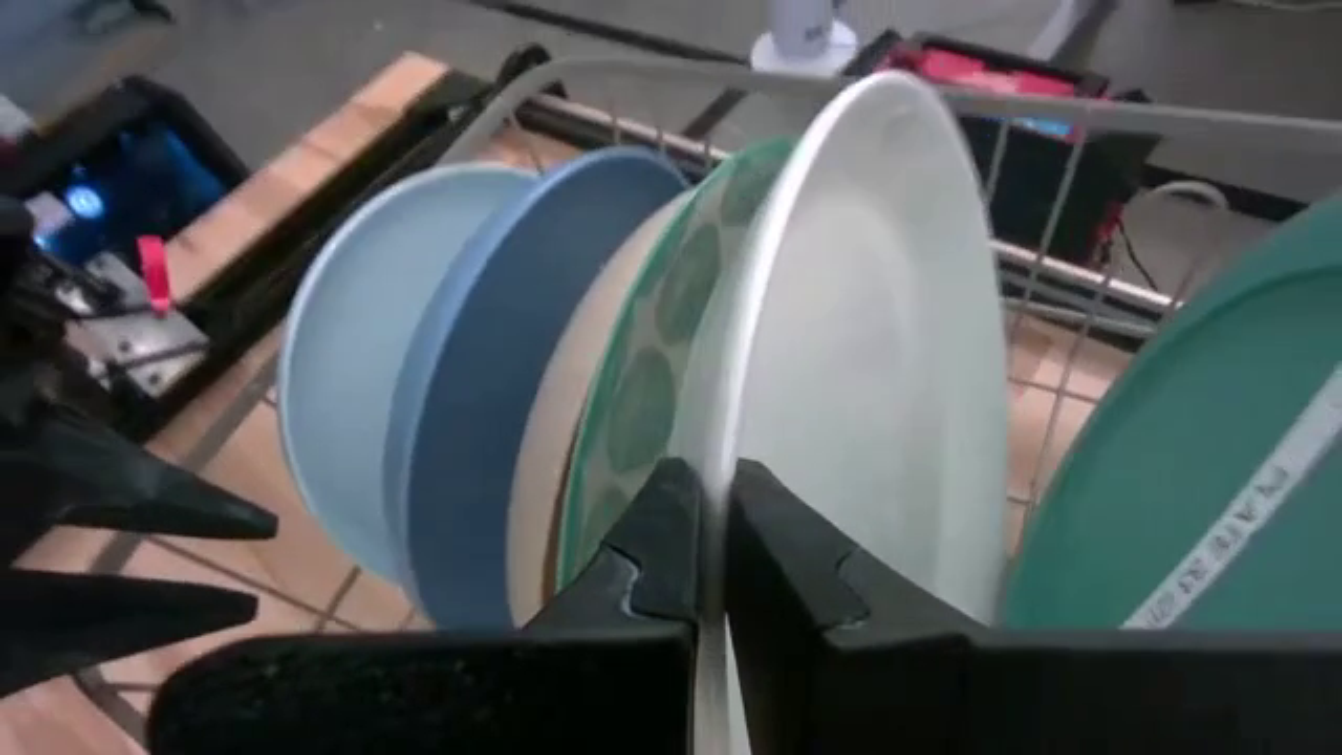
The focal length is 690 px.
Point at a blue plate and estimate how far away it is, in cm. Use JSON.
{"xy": [384, 261], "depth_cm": 25.8}
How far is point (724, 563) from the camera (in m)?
0.092
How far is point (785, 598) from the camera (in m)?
0.067
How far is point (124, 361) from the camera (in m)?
0.461
